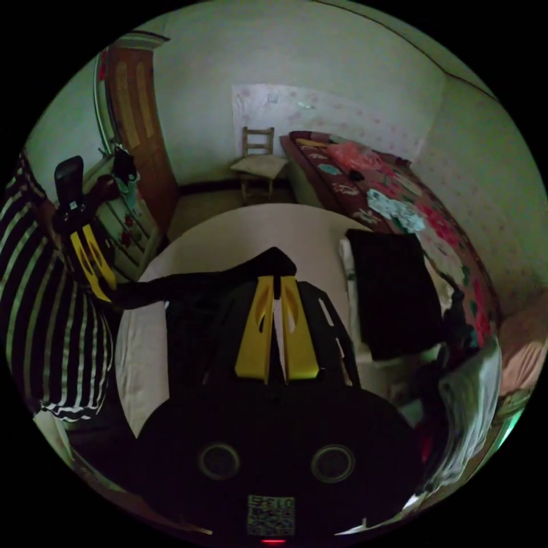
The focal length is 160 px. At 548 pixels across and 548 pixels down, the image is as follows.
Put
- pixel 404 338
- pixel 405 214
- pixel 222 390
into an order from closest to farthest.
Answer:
pixel 222 390 < pixel 404 338 < pixel 405 214

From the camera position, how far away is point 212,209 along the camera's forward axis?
1764 millimetres

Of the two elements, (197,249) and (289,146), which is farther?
(289,146)

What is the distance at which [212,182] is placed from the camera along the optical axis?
6.128 ft

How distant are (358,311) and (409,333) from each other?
0.162 metres

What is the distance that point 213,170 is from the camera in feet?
5.672

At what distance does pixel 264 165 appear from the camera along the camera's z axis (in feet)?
4.558

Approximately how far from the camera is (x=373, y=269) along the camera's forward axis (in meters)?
0.405

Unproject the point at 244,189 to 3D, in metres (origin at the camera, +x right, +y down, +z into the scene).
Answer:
(-0.358, -1.001, 1.623)

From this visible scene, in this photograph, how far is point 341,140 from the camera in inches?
58.57

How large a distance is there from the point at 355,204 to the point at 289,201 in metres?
1.143

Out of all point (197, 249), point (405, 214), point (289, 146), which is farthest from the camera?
point (289, 146)

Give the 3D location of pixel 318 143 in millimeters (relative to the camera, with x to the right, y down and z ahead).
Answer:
(474, -1513, 1379)

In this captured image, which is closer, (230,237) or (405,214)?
(230,237)

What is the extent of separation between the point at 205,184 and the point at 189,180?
0.800ft

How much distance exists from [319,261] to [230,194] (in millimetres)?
1907

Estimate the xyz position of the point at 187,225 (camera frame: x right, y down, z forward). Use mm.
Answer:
(-1021, -621, 1631)

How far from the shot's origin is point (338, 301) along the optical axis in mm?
446

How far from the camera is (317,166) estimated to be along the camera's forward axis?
105.8 cm

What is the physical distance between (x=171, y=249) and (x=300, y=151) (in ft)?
4.901

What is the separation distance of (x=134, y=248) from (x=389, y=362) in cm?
151.3

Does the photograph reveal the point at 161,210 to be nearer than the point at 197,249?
No

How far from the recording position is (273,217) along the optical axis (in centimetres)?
59.7
